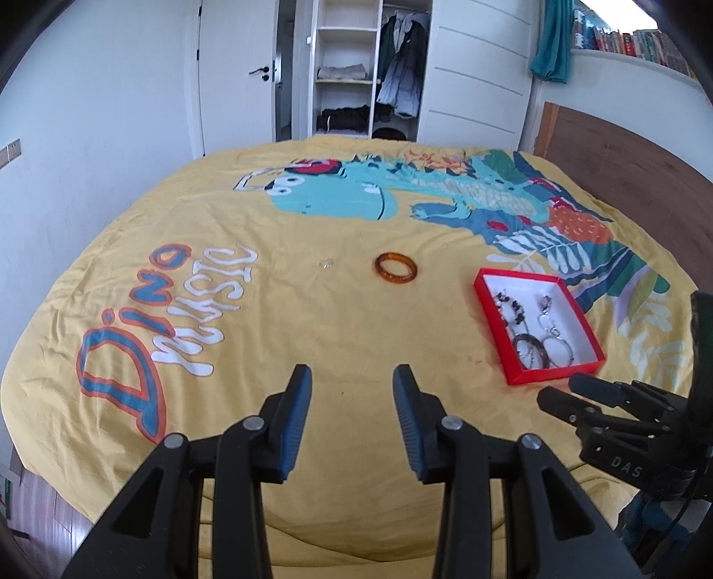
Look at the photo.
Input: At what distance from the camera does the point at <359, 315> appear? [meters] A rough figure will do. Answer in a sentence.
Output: The camera is 0.39 m from the point at <359, 315>.
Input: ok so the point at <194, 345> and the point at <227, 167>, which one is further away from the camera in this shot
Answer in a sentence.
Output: I think the point at <227, 167>.
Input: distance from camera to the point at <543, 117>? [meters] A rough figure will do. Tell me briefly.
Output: About 1.05 m from the camera.
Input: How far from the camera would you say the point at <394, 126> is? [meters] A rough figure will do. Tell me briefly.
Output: About 1.79 m.
